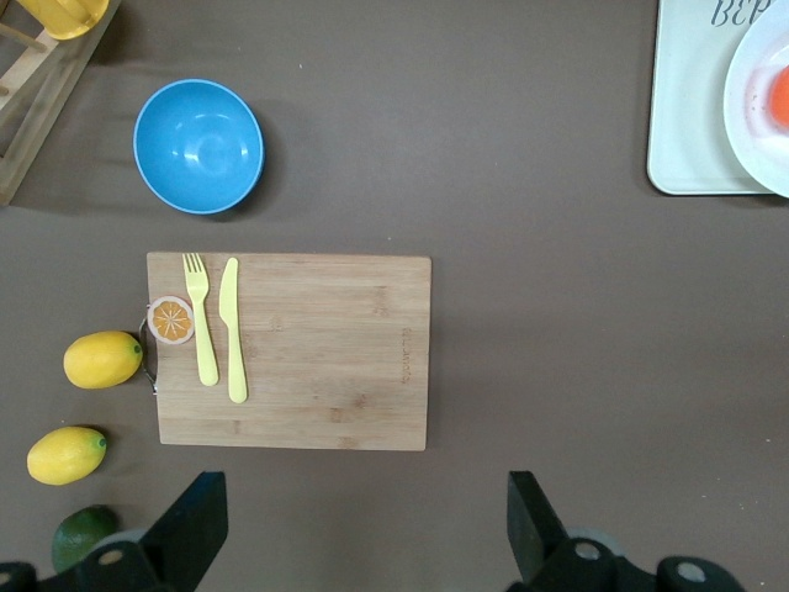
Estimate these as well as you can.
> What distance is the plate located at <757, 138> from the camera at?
21.0in or so.
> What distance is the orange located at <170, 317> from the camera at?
21.8in or so.
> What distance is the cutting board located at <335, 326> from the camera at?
22.1in or so.
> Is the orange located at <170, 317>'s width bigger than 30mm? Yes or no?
Yes.
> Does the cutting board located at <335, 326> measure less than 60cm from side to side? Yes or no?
Yes.
